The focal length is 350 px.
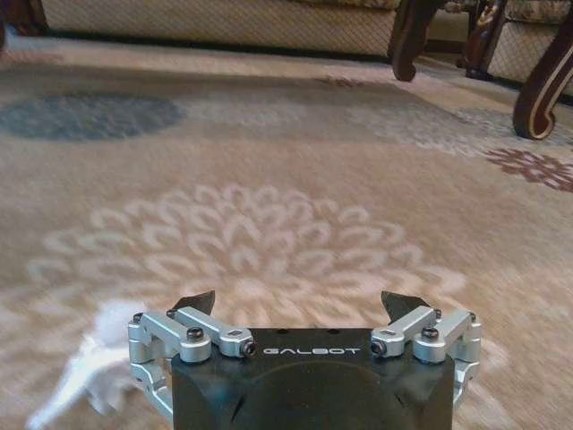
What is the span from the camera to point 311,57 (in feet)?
6.086

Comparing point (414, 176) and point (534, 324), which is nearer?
point (534, 324)

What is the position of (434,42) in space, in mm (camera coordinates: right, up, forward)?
(1121, 1278, 2531)

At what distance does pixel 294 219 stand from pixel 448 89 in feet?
4.090

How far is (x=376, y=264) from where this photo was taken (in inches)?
15.30

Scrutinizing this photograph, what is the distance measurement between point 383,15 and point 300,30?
1.436 ft

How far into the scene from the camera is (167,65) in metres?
1.292

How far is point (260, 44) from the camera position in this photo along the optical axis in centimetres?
175.5

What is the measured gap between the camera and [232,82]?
1.124m

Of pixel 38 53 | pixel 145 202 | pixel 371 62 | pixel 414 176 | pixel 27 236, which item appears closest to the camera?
pixel 27 236

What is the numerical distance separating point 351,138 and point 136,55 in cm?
114.4

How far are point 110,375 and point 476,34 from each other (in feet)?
6.622

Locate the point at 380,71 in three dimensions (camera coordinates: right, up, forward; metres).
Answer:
(0.467, 0.691, 1.643)

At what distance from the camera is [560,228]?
1.615 ft

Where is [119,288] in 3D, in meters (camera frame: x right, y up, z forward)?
(-0.149, -0.066, 0.323)

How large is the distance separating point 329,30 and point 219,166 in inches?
59.64

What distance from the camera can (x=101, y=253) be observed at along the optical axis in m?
0.364

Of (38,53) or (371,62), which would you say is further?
(371,62)

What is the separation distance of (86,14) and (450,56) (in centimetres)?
233.5

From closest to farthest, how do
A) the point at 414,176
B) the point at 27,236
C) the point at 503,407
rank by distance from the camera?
1. the point at 503,407
2. the point at 27,236
3. the point at 414,176

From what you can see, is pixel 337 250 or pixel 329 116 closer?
pixel 337 250

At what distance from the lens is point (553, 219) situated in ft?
1.688

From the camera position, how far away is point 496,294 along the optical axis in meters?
0.363
